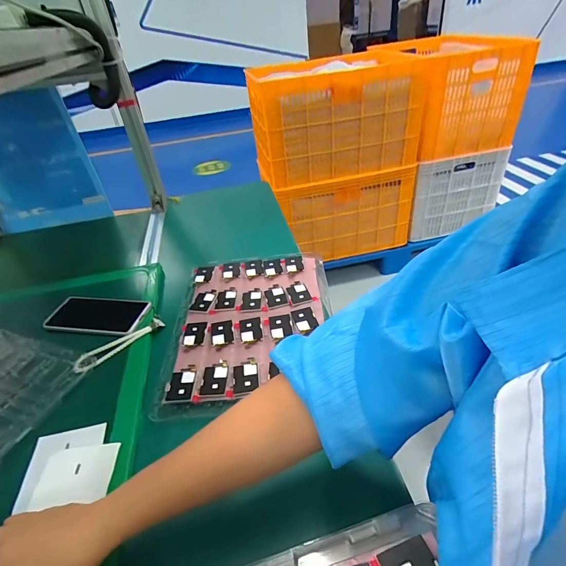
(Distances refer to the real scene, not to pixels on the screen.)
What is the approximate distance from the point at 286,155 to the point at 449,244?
121.7 cm

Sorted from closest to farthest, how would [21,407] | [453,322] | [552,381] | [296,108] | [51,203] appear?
[552,381] < [453,322] < [21,407] < [51,203] < [296,108]

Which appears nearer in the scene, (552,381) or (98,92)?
(552,381)

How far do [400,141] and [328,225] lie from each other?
0.44 metres

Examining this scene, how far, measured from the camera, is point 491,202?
5.603 feet

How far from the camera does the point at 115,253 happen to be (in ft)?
3.73

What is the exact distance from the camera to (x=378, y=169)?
150.0 cm

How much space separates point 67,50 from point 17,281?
0.74 metres

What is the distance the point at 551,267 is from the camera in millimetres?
182

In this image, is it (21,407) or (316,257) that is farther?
(316,257)

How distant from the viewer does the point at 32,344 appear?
0.53m

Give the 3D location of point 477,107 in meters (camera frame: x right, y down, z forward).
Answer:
(0.813, -0.732, 1.482)

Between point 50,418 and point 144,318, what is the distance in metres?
0.19

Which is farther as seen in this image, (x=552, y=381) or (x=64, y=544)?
(x=64, y=544)

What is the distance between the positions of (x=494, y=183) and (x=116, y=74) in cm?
164.0

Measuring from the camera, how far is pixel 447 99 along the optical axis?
143.1 cm

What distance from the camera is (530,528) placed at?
0.456 feet

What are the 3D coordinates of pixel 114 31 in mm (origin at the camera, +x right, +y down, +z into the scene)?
(-312, -464, 656)

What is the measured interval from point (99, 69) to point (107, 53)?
3.3 centimetres

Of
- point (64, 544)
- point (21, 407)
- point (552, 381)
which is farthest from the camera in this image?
point (21, 407)

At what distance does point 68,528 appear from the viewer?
286 millimetres

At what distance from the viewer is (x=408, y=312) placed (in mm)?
254

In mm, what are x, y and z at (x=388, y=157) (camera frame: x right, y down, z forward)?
(440, -521, 1480)
